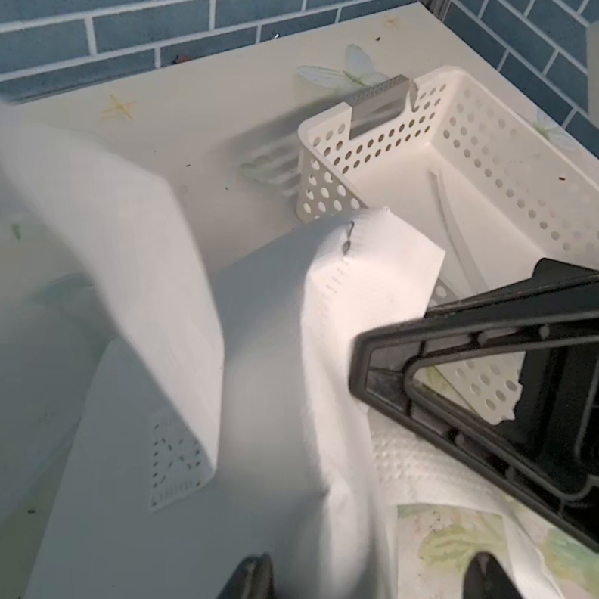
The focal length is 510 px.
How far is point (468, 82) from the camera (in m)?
0.51
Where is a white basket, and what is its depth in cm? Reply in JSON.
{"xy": [457, 164], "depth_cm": 54.4}
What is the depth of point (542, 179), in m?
0.50
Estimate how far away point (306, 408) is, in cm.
10.9
